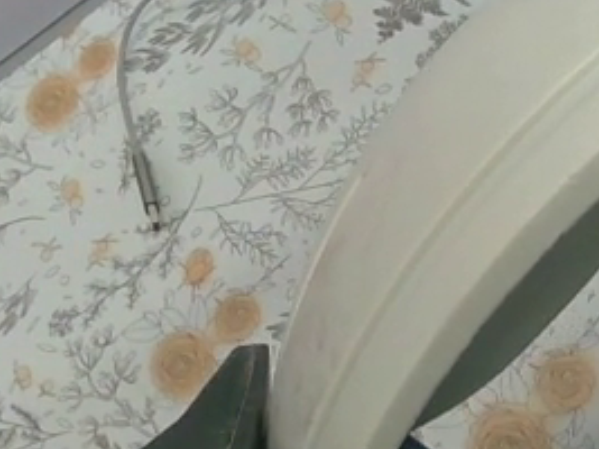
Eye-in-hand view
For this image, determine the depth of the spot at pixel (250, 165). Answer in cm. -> about 50.7 centimeters
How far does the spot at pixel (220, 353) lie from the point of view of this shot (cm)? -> about 48.1 centimeters
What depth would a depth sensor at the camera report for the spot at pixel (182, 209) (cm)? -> about 51.6 centimeters
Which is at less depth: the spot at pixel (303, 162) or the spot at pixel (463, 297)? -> the spot at pixel (463, 297)
